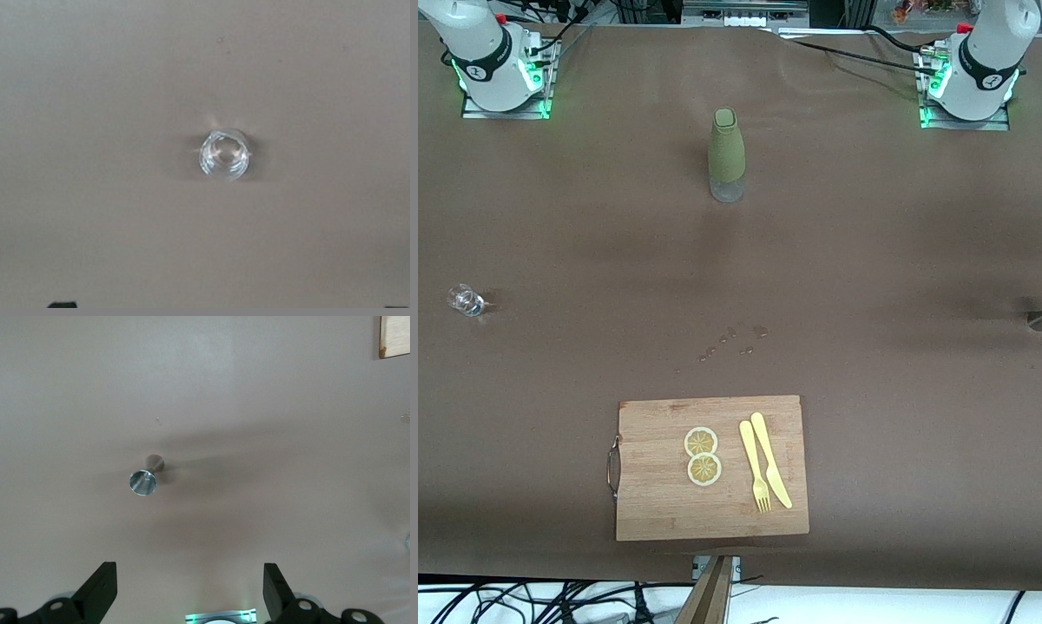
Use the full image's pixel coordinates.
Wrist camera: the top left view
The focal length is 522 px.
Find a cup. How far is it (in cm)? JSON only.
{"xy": [223, 154], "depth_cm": 57.1}
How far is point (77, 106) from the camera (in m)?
0.56
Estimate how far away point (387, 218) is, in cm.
58.1
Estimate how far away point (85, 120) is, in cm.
56.5
